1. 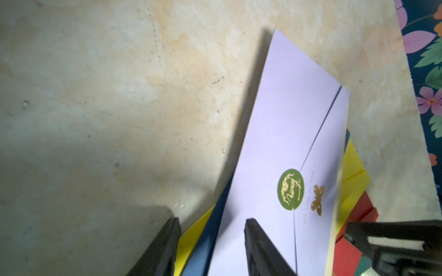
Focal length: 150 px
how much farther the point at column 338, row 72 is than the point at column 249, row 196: 6.6 centimeters
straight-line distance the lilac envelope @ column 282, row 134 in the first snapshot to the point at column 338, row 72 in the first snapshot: 12.7 centimeters
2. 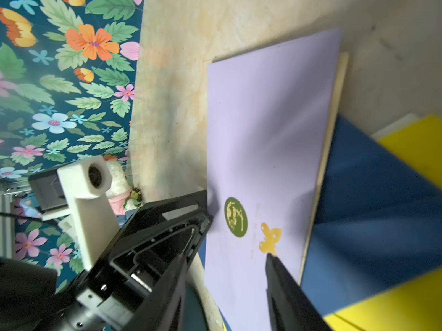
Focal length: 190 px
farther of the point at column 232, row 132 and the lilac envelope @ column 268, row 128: The point at column 232, row 132
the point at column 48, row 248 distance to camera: 67.9 centimeters
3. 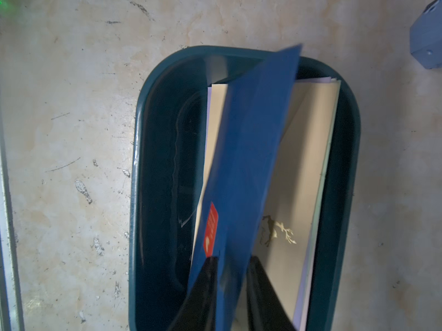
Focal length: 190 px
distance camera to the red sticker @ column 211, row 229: 12.6 centimeters
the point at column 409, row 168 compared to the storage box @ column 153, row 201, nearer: The storage box @ column 153, row 201
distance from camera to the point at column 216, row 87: 15.3 centimeters
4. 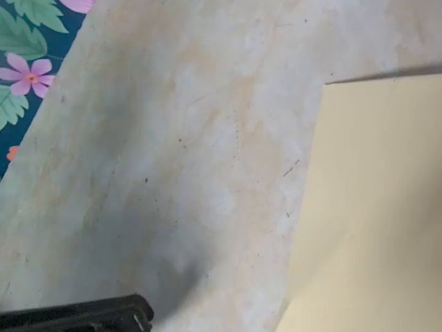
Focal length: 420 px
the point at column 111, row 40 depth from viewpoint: 41.6 centimeters
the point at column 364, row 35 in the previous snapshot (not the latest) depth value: 18.8 centimeters
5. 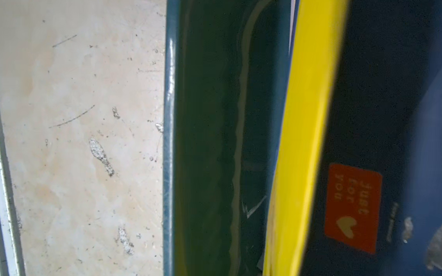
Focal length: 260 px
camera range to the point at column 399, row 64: 9.5 centimeters
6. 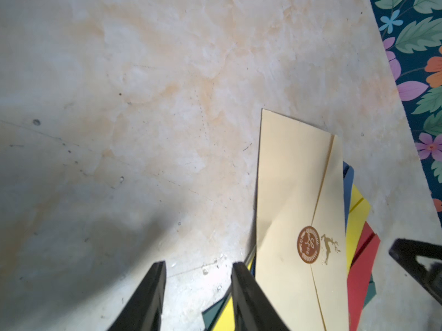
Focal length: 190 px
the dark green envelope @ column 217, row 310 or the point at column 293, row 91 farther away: The point at column 293, row 91
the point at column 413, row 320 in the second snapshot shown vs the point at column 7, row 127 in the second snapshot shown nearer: The point at column 413, row 320 in the second snapshot shown
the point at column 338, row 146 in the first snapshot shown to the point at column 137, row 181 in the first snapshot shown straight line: 19.4 centimeters
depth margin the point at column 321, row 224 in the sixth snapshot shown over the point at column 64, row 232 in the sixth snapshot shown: 10.9 centimeters
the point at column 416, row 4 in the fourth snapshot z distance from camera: 16.5 centimeters
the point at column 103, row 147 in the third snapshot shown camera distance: 20.0 centimeters
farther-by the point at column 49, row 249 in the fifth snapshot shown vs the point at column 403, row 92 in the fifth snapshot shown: 13.4 centimeters
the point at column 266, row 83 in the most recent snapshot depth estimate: 19.2 centimeters
